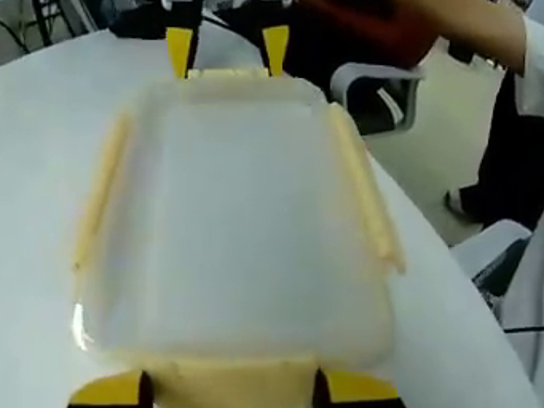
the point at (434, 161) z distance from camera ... 1.41 metres.
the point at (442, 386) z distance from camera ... 0.13 metres.
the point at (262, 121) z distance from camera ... 0.21 metres.
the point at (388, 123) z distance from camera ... 0.90 metres.
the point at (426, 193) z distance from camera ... 1.27 metres.
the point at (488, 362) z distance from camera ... 0.14 metres.
